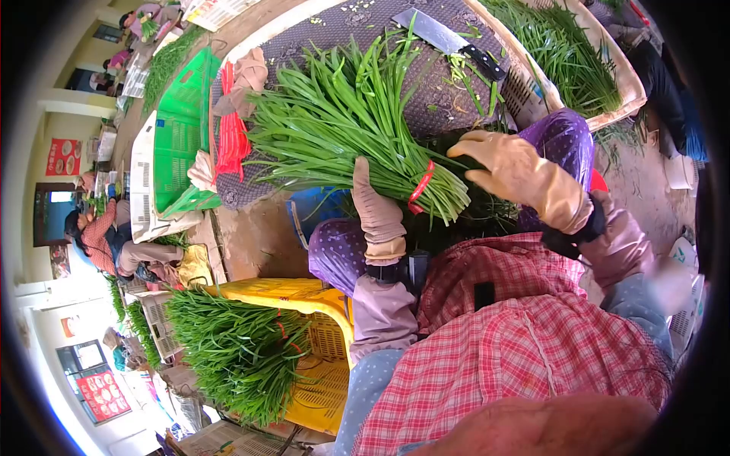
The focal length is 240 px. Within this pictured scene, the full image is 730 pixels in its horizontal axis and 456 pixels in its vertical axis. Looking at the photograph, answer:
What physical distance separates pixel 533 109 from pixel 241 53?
87.4 cm

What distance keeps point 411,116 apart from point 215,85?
0.633 m

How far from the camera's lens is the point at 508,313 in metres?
0.192

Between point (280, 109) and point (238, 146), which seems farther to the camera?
point (238, 146)

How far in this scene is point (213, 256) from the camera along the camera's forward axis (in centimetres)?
111.6

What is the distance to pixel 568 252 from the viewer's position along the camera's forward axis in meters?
0.216

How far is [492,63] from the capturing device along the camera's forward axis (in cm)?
31.6

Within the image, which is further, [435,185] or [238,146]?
[238,146]

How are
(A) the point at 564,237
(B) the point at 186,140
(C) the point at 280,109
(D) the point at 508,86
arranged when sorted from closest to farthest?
1. (A) the point at 564,237
2. (C) the point at 280,109
3. (D) the point at 508,86
4. (B) the point at 186,140

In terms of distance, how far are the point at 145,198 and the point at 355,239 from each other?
4.962ft

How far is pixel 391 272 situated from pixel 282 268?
2.303ft

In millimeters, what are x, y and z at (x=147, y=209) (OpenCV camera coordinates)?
(-1321, -81, 1025)

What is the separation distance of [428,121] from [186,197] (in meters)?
0.765

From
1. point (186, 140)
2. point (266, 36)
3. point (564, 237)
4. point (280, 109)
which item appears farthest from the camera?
point (186, 140)

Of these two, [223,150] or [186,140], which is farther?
[186,140]

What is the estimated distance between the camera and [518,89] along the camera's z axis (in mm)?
435

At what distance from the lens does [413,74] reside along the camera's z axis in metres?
0.376

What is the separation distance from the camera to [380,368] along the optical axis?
9.94 inches

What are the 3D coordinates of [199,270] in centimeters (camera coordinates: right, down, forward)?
(-94.2, 28.3, 115.2)

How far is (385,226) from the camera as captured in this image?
34.9 cm

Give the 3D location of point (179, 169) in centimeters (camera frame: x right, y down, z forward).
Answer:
(-88.2, -26.2, 88.9)

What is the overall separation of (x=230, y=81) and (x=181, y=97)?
69.1 cm

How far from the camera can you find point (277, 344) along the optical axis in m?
0.786
